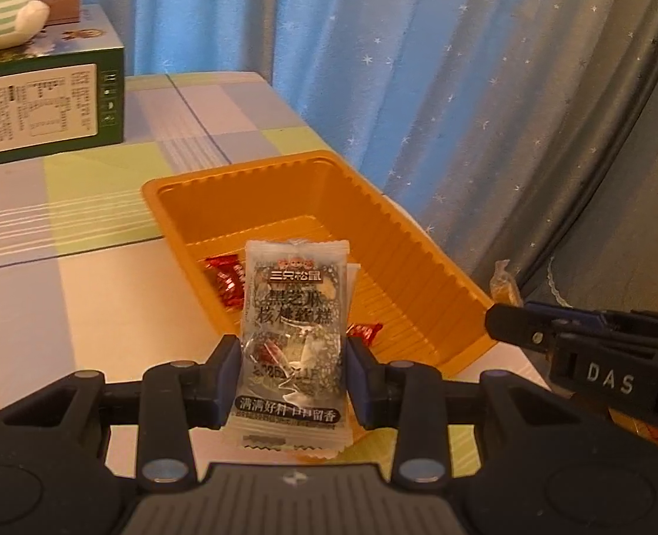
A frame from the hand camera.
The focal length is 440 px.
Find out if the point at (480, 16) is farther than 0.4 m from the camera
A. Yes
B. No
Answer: A
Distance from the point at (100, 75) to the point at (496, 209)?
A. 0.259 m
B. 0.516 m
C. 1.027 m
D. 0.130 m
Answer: C
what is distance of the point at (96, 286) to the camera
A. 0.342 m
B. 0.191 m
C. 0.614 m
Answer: A
